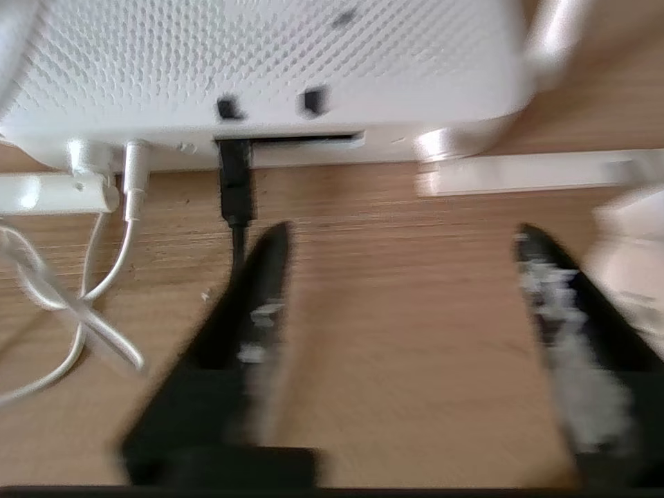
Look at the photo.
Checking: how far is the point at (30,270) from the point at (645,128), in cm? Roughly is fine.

roughly 27 centimeters

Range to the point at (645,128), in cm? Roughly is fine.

roughly 20 centimeters

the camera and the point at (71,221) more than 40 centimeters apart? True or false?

false

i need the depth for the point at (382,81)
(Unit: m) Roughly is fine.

roughly 0.16 meters

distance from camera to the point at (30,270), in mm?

roughly 177 millimeters

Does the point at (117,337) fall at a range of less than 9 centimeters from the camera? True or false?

false

